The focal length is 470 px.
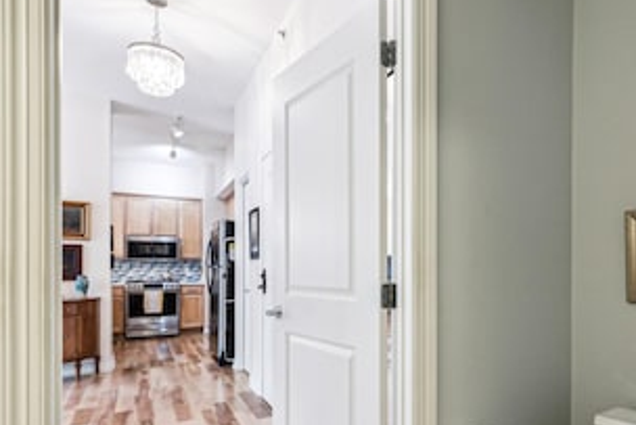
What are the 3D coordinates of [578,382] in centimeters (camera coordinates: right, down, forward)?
(105, 68, 163)

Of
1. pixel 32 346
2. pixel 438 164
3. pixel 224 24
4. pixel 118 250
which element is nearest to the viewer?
pixel 32 346

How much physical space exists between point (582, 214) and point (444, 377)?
89 centimetres

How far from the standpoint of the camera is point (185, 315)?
827cm

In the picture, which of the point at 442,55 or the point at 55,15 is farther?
the point at 442,55

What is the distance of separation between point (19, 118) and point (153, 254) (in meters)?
7.26

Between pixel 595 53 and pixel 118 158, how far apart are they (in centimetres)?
740

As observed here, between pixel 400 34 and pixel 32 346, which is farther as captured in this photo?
pixel 400 34

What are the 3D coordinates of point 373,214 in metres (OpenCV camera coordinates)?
(0.21, 0.02, 1.58)

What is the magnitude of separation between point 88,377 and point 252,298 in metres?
1.91

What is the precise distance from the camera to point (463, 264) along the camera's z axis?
1.53 m

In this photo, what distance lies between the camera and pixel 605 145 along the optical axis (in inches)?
65.4

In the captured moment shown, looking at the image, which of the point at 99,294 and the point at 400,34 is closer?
the point at 400,34

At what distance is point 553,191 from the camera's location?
1735mm

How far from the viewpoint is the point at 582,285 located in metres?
1.68

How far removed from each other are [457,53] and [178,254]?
731 cm

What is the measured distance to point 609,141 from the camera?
1.65m

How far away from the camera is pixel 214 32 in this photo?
3.75 meters

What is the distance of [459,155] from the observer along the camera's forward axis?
1.56 m

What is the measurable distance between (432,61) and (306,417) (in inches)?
56.6

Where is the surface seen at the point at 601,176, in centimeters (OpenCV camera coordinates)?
(111, -14, 166)

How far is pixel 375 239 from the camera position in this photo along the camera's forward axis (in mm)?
1556

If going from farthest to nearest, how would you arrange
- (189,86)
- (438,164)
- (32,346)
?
(189,86), (438,164), (32,346)
